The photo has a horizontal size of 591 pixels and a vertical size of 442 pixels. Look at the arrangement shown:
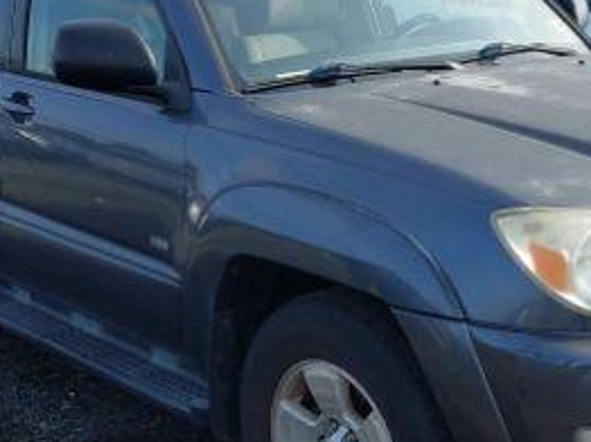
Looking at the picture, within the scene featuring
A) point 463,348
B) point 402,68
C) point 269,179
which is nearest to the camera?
point 463,348

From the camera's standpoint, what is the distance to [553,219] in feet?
8.62

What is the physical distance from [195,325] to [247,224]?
0.46 meters

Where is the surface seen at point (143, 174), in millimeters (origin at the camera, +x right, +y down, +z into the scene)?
(-453, -138, 3585)

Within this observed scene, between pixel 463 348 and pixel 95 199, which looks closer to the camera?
pixel 463 348

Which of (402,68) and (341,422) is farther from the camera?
(402,68)

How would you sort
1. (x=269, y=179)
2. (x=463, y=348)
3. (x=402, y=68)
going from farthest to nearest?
(x=402, y=68), (x=269, y=179), (x=463, y=348)

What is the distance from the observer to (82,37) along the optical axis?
342 centimetres

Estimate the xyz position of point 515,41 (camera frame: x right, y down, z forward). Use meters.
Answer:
(0.77, -0.63, 4.12)

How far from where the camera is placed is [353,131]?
306cm

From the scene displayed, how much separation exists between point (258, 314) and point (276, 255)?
402mm

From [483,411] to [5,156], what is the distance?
2.34m

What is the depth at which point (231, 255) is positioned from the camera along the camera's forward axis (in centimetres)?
322

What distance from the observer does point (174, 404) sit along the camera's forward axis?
350cm

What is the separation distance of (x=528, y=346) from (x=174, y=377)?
1435mm

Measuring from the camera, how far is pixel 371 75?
3.61m

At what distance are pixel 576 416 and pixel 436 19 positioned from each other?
1.91 m

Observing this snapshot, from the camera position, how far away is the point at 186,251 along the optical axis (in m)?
3.43

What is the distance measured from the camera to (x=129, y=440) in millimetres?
4325

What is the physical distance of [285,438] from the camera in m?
3.19

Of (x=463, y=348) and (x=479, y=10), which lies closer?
(x=463, y=348)

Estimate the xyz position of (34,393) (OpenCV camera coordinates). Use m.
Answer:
(-1.05, 0.70, 4.84)

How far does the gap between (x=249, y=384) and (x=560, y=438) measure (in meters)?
1.01
